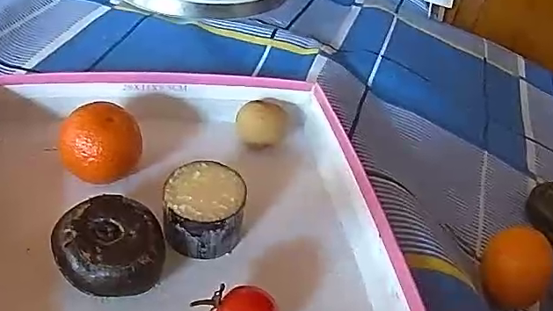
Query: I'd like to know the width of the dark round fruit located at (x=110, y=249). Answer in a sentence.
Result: Edge to edge, the dark round fruit located at (x=110, y=249) spans 4.5 cm.
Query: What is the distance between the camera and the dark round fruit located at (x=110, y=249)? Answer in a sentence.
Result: The distance from the camera to the dark round fruit located at (x=110, y=249) comes out to 20.6 cm.
